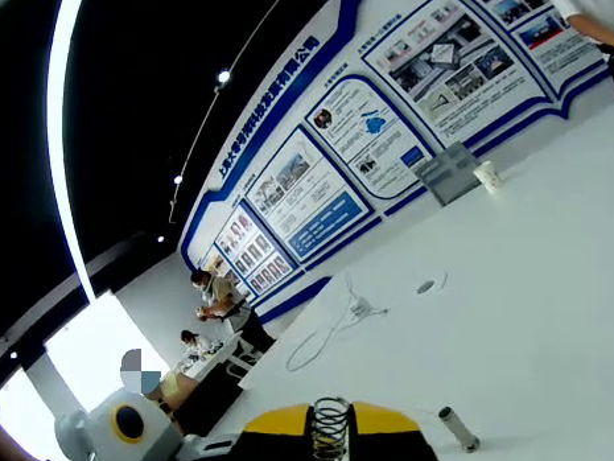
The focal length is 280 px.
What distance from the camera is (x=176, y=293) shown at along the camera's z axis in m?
4.509

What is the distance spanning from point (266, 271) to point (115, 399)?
359.3cm

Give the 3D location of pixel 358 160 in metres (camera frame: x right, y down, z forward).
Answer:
(0.430, -0.612, 2.320)

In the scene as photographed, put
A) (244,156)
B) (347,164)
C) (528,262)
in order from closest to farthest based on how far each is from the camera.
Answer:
(528,262) → (347,164) → (244,156)

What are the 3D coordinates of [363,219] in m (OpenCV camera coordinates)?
(0.525, -0.104, 2.552)

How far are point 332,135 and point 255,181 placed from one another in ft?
3.620

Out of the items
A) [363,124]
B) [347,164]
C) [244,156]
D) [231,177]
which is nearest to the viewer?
[363,124]

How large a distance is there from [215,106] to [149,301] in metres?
3.375

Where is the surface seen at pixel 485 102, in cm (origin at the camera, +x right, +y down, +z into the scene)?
(122.8, -98.8, 154.9)

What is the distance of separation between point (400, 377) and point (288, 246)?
115.57 inches

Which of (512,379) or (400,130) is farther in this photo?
(400,130)

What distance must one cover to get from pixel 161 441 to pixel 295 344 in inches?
27.84

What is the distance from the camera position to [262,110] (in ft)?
8.592

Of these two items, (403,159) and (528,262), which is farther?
(403,159)

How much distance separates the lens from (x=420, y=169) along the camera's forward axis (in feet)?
5.779

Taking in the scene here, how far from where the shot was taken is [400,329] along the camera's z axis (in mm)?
433

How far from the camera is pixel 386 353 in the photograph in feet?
1.304

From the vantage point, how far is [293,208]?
2936mm

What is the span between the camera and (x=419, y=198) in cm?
217.3

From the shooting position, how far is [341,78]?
2071 millimetres

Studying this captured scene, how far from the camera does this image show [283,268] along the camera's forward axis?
11.349ft

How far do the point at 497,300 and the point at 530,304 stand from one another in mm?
61

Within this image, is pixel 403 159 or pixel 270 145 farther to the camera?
pixel 270 145
